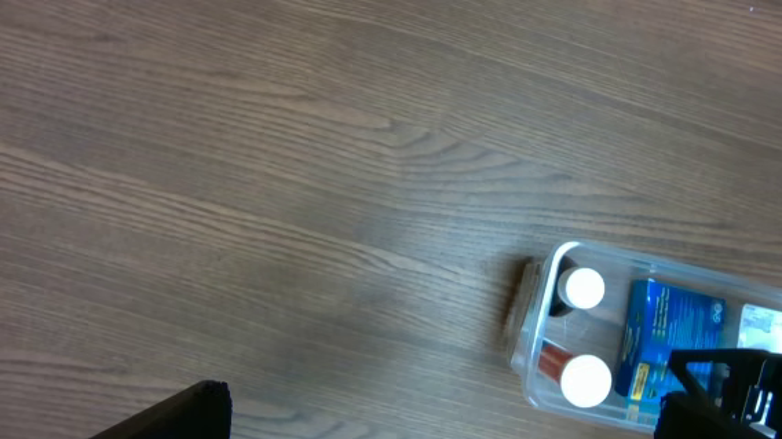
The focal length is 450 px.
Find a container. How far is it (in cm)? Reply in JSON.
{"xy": [585, 330], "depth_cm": 43.9}
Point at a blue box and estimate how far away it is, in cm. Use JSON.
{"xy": [675, 315], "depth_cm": 41.4}
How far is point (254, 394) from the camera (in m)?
0.395
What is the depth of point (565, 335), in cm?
43.6
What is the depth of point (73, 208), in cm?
38.4
